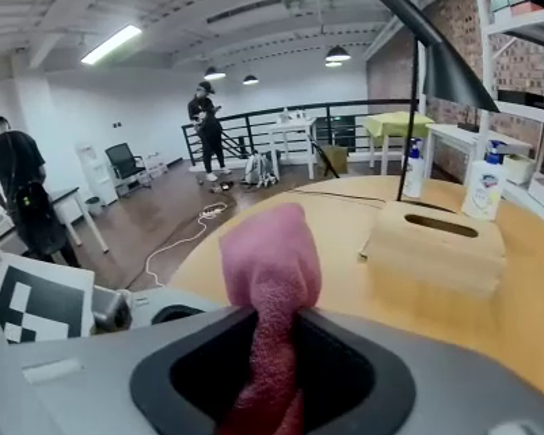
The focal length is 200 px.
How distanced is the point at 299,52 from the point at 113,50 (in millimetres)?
3828

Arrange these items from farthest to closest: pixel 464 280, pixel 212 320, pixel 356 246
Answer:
pixel 356 246 → pixel 464 280 → pixel 212 320

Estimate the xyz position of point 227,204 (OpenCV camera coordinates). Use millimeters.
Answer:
(-502, -143, 2275)

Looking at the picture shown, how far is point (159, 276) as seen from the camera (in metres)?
1.486

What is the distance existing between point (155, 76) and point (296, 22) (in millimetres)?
3168

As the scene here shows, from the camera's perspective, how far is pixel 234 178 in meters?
2.856

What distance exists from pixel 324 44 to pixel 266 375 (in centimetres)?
551.5

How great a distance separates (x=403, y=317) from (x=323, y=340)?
0.852 feet

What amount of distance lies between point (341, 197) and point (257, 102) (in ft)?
15.535

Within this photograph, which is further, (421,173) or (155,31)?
(155,31)

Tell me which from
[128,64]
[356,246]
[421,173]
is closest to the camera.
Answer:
[356,246]

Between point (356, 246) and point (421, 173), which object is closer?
point (356, 246)

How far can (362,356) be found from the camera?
0.062m

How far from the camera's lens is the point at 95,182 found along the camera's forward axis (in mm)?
2804

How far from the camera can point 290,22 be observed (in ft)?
9.581

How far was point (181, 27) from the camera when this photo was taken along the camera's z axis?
2466 mm

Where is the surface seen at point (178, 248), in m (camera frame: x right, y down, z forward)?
(-0.837, 0.277, 1.756)

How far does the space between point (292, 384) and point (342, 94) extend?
207.55 inches

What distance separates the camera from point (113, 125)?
3081 millimetres

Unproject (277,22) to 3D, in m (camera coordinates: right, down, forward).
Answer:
(0.070, -3.677, 2.973)

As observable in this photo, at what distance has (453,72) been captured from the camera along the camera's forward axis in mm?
222

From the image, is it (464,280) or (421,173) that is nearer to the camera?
(464,280)

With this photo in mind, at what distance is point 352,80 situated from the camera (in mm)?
4029
